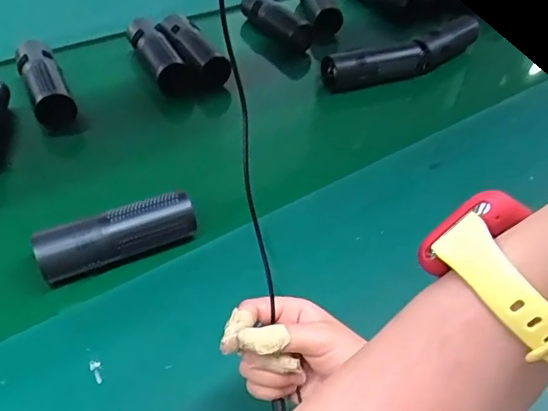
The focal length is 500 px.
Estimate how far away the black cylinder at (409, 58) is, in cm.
84.0
